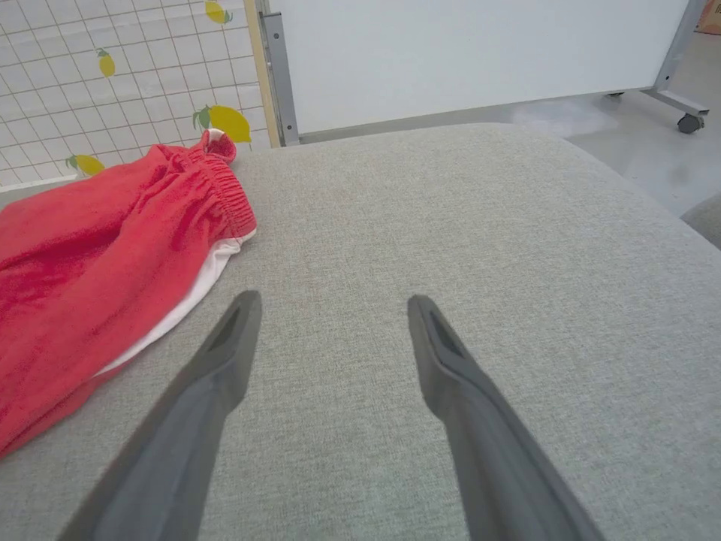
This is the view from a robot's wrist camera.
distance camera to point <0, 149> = 716 millimeters
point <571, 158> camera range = 348 millimeters
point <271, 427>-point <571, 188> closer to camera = Point <271, 427>
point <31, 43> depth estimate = 610 millimeters
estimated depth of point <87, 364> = 167 millimeters
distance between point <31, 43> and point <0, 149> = 262 millimeters
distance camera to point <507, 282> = 230 millimeters
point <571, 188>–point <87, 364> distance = 350 millimeters
